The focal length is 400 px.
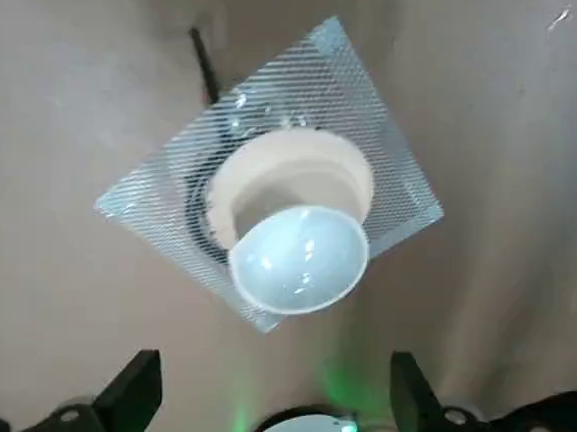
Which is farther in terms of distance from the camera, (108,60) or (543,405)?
(543,405)

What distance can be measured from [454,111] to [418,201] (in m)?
0.167

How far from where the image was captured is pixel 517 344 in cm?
60.4

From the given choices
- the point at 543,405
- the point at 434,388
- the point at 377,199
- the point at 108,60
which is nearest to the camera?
the point at 377,199

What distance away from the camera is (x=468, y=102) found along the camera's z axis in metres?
0.335

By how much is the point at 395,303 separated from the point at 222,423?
0.290 m

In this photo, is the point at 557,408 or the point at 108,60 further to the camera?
the point at 557,408

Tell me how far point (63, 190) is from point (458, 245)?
1.267 ft

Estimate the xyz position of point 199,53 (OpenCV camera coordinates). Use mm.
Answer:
(-53, -97, 240)

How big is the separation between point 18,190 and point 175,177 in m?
0.187

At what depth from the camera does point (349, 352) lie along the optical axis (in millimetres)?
506

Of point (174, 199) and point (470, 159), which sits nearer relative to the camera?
point (174, 199)

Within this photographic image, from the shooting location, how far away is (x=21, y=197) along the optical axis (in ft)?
0.969

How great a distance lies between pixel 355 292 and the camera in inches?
17.41

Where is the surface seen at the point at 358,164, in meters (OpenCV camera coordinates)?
(0.033, -0.024, 0.189)

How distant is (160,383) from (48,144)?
215mm

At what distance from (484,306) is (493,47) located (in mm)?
345

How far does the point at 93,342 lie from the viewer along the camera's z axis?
0.394 metres

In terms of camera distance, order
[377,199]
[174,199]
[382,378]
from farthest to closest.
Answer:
[382,378]
[377,199]
[174,199]

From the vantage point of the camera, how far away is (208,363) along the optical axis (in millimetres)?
453

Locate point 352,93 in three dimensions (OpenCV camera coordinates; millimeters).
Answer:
(27, -51, 166)

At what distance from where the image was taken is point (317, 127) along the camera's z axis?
17.4 cm

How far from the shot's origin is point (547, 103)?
1.162 ft
